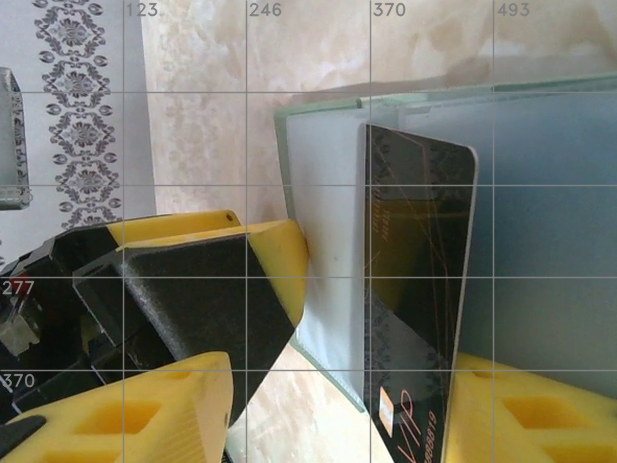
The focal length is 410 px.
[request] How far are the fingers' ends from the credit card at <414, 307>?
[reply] Around 0.9 inches.
